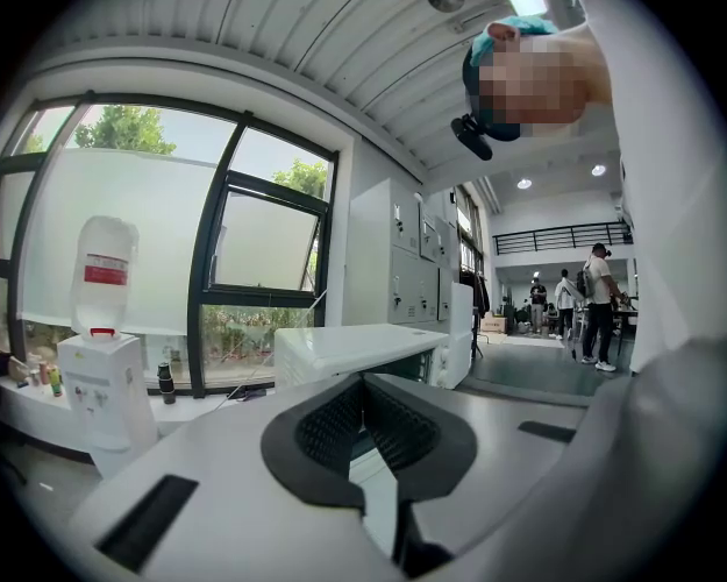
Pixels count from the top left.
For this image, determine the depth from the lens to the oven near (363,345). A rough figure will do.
Approximately 33 centimeters.
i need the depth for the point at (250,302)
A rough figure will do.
The camera is 108 centimeters from the point at (250,302).
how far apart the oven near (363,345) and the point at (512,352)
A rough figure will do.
It's about 338 centimeters.
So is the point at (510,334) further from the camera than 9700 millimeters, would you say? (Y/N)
N
